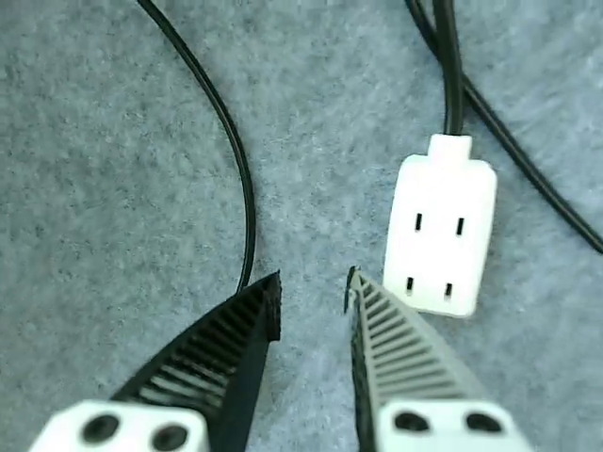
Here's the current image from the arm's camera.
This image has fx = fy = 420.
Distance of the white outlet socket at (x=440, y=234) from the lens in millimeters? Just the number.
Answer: 126
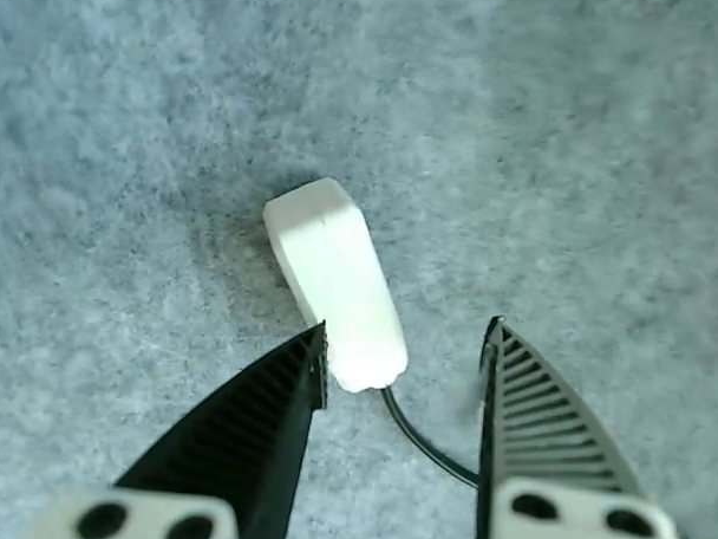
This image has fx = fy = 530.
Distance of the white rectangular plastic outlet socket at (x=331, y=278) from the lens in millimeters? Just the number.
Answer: 124
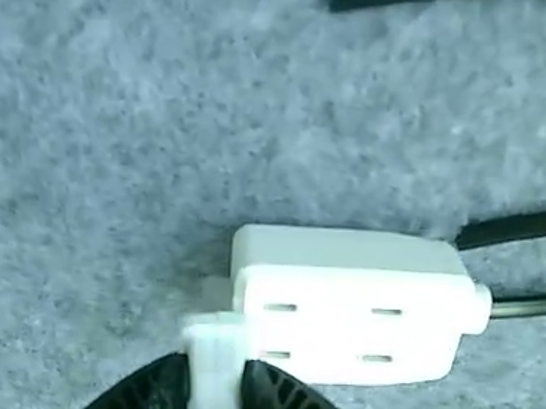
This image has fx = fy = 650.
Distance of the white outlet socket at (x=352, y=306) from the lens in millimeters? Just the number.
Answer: 132
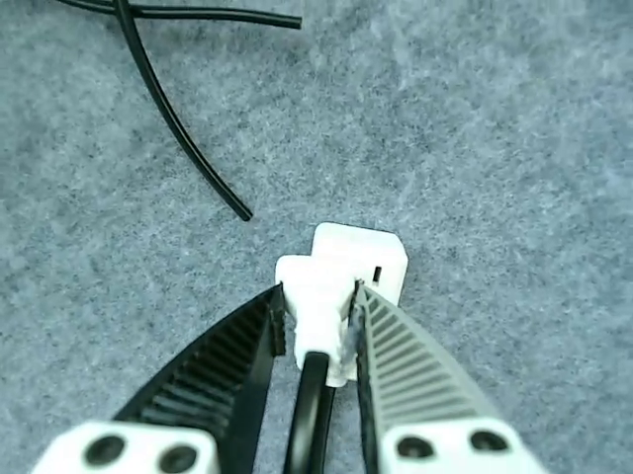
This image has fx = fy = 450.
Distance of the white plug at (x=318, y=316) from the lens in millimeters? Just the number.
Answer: 127
